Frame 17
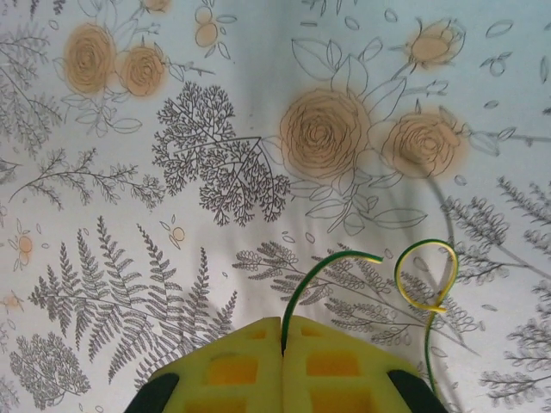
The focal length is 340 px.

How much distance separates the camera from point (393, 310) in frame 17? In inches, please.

I'd say 5.6 inches.

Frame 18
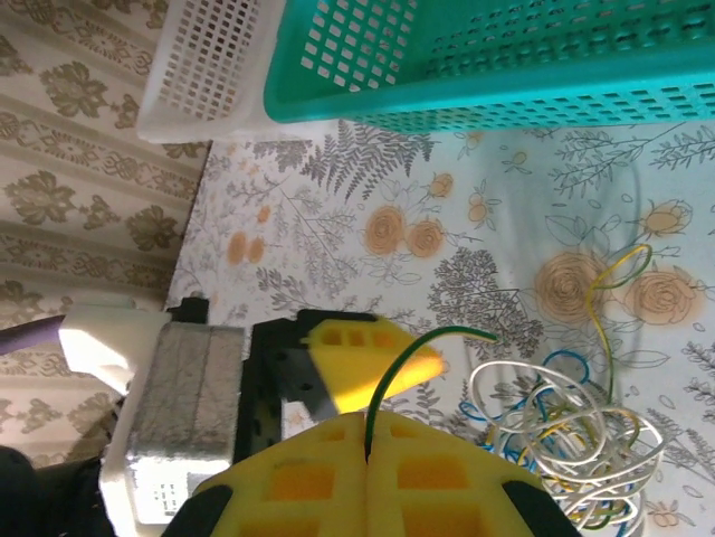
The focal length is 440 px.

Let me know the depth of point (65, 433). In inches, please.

23.7 inches from the camera.

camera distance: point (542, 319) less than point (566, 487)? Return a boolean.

False

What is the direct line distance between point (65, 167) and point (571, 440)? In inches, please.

~24.4 inches

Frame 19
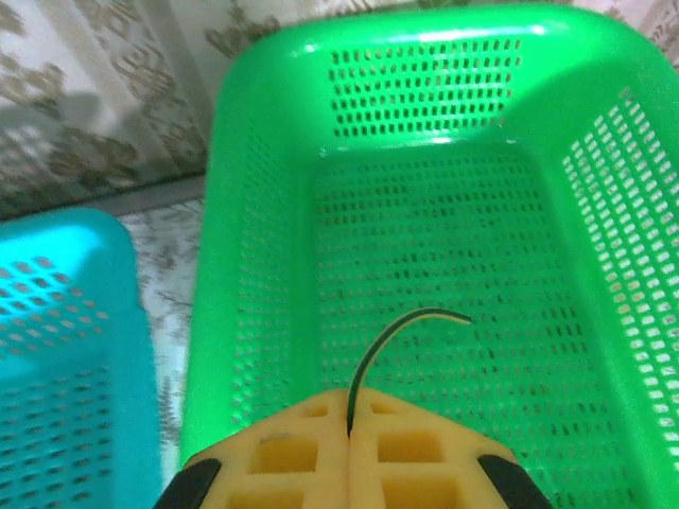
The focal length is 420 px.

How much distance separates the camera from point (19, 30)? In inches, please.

I'd say 9.2 inches.

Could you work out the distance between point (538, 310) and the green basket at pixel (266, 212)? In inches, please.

Best guess: 7.4 inches.

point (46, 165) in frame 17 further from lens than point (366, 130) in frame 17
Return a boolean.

True

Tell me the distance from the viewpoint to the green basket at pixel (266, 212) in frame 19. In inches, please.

9.6 inches or so.

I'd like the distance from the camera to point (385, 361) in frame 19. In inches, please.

Roughly 10.4 inches from the viewpoint.

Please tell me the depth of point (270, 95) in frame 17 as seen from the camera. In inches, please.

Looks like 6.1 inches.

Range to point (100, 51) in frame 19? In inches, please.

Maybe 10.1 inches.

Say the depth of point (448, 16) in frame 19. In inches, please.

Looks like 10.5 inches.

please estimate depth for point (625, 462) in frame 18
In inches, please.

Roughly 7.9 inches.

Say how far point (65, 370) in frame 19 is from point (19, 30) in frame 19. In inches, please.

Roughly 8.2 inches.

